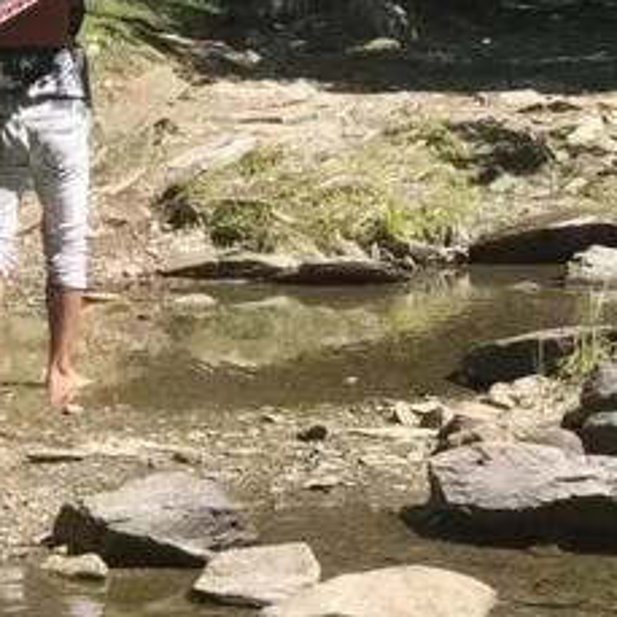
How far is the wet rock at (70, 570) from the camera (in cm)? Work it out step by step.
Opposite edges: (40, 568), (110, 568)
Actual span ≈ 18.2 cm
Span in pixels = 110 - 40 = 70 px
Focal length ≈ 2680 px
Depth = focal length * actual span / span in pixels = 2680 * 18.2 / 70 = 696.8 cm
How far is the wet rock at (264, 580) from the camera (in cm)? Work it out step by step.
Opposite edges: (191, 587), (321, 568)
Actual span ≈ 33.4 cm
Span in pixels = sqrt((321 - 191)^2 + (587 - 568)^2) = 131 px
Depth = focal length * actual span / span in pixels = 2680 * 33.4 / 131 = 683.3 cm
